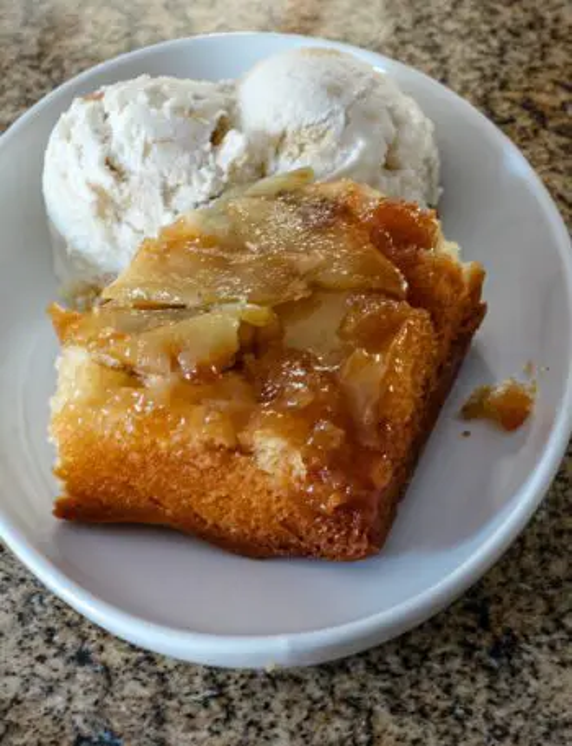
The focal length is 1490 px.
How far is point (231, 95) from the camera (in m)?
0.339
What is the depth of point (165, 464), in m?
0.281
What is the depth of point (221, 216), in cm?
30.5
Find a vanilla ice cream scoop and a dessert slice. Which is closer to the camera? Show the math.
Vanilla ice cream scoop: at (136, 168), depth ≈ 32.6 cm
Dessert slice: at (267, 373), depth ≈ 28.1 cm
Depths: 28.1 < 32.6
Closer: dessert slice
